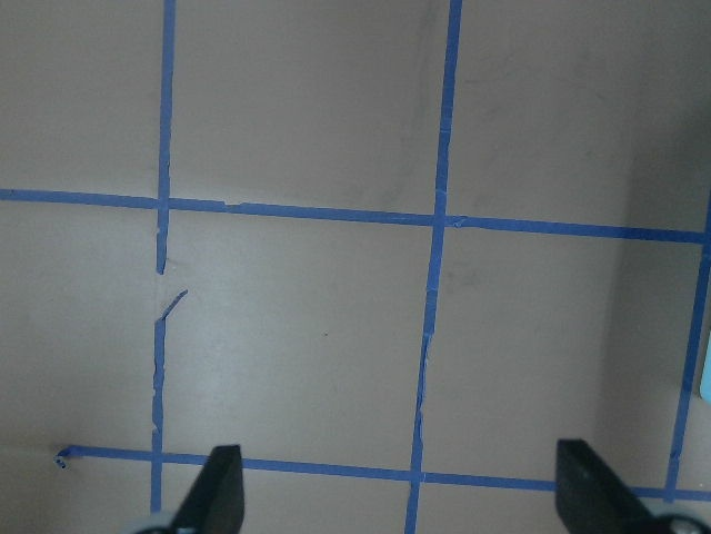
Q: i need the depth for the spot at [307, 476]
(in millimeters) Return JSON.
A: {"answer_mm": 487}
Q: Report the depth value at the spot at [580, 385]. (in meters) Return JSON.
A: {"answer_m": 0.470}
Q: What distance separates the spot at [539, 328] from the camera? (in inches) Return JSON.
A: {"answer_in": 18.3}
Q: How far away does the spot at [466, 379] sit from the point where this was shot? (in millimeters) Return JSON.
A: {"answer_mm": 472}
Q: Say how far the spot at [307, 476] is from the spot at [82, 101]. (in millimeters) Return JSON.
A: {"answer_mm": 395}
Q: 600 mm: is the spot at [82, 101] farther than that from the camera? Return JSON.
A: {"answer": false}
